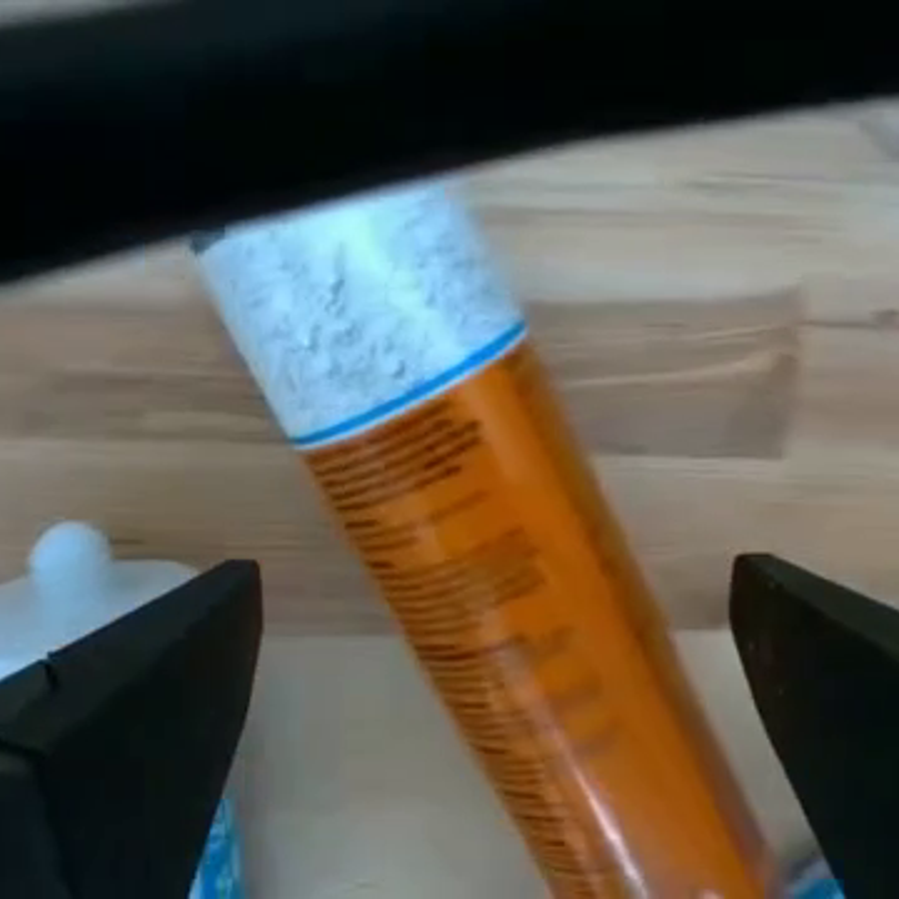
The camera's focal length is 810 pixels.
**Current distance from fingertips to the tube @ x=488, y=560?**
about 3.1 cm

